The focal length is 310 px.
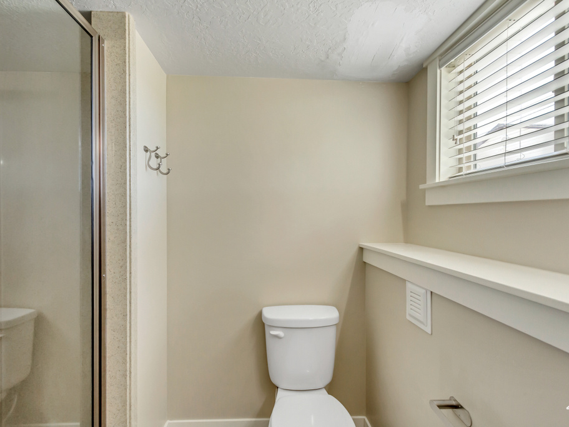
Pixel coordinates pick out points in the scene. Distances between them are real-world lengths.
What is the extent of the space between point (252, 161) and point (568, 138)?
1.34 metres

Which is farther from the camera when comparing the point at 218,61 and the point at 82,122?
the point at 218,61

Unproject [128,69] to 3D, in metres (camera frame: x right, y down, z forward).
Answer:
(-0.63, -0.58, 1.25)

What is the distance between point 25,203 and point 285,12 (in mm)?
1097

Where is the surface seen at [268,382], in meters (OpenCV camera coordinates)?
(-0.09, 0.98, 1.82)

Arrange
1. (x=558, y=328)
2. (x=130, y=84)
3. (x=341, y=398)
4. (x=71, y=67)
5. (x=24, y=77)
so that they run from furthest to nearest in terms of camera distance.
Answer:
(x=341, y=398)
(x=130, y=84)
(x=71, y=67)
(x=24, y=77)
(x=558, y=328)

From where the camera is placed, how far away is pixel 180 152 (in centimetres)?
177

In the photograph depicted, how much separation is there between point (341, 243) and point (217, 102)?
3.57 feet

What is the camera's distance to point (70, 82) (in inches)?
41.9

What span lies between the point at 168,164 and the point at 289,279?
3.12 feet

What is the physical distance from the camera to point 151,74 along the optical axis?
1526 millimetres

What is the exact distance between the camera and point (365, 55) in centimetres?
155

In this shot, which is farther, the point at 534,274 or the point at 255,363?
the point at 255,363

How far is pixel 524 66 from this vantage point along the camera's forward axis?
1.09 metres

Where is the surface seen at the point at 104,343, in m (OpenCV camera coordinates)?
(-0.73, 0.52, 1.25)

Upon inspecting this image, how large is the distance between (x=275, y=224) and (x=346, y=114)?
77cm

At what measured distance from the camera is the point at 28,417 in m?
0.85

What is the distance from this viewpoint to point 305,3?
1.16 m

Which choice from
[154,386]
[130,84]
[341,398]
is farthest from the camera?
[341,398]

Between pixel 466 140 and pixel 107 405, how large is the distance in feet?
6.23

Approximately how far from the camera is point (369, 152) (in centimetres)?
187

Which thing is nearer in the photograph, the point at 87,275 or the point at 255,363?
the point at 87,275

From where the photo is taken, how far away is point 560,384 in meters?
0.67
